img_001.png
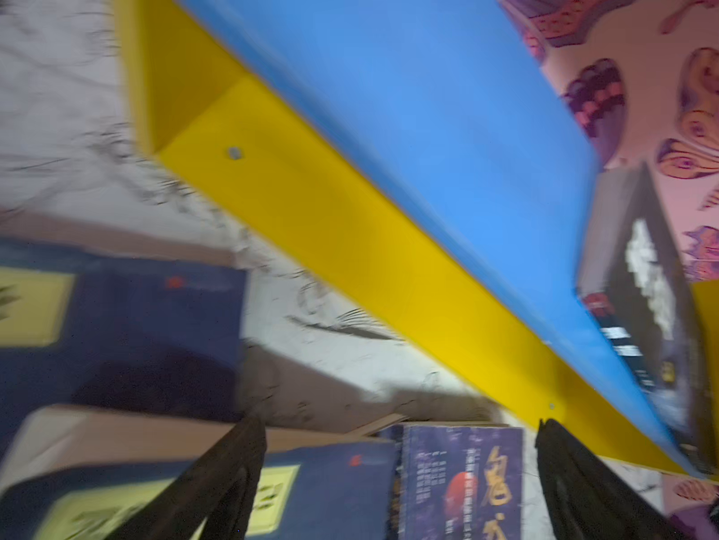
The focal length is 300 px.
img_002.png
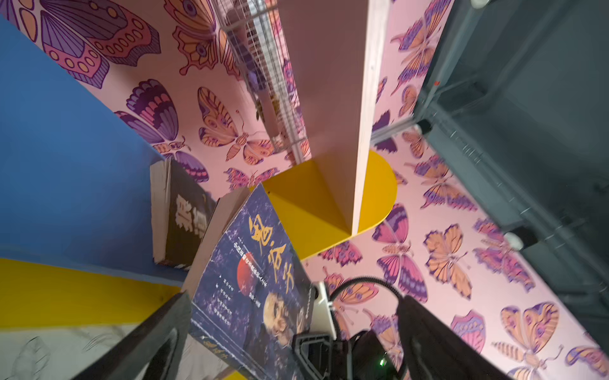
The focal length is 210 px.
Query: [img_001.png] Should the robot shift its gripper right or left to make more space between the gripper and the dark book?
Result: Left
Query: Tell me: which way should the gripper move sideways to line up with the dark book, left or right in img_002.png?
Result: Left
